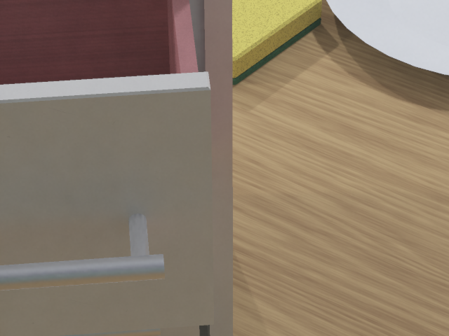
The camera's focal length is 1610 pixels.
<question>depth from camera for the point at <24, 232>
Answer in a sentence.</question>
<answer>The camera is separated from the point at <24, 232> by 72.0 cm.</answer>
<question>Tell me how far into the scene the point at <260, 24> sits, measured from the camera. Answer in a sentence.</question>
<answer>The point at <260, 24> is at a depth of 120.1 cm.</answer>
<question>depth from camera for the point at <196, 331>
Answer in a sentence.</question>
<answer>From where the picture was taken, the point at <196, 331> is about 94.8 cm away.</answer>
<question>Is it more than 200 cm from the camera to the point at <233, 65>? Reply YES or NO.</question>
<answer>NO</answer>
